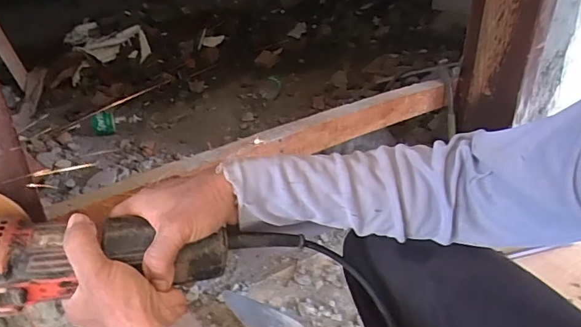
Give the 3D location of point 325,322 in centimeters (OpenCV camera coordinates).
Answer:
(6.2, 29.1, 83.8)

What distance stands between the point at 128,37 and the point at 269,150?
1.50 meters

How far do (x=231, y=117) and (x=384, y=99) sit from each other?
0.93 m

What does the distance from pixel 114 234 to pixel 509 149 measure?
318mm

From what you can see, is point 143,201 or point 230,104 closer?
point 143,201

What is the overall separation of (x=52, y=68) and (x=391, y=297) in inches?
73.21

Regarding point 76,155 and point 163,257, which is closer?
point 163,257

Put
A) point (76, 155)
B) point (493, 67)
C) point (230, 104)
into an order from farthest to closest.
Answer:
point (230, 104)
point (76, 155)
point (493, 67)

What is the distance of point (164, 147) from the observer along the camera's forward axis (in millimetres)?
1446

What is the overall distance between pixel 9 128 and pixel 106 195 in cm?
25.2

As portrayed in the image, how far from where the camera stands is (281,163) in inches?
15.31

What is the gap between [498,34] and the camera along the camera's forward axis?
2.754 ft

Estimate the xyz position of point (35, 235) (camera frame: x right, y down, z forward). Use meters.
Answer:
(-0.203, 0.057, 0.341)

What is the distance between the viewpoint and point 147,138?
1.53 meters

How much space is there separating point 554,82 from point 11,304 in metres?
0.95

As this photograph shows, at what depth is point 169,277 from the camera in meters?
0.35

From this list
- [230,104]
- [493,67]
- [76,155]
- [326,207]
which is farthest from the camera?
[230,104]

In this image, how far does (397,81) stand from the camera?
1.61 metres

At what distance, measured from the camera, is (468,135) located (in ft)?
1.41

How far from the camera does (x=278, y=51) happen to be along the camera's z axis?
2.30m

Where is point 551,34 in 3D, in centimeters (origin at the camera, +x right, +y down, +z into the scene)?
(46.1, -23.1, 83.4)

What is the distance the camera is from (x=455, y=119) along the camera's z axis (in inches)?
36.96

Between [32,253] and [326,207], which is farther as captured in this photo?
[326,207]
